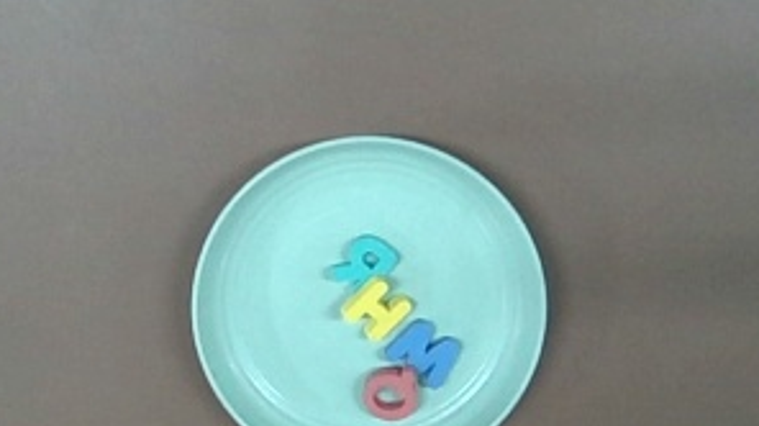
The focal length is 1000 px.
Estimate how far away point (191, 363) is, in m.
0.599
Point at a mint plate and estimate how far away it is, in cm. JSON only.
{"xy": [273, 316], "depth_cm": 58.5}
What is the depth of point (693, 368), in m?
0.591
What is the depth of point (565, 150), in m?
0.563
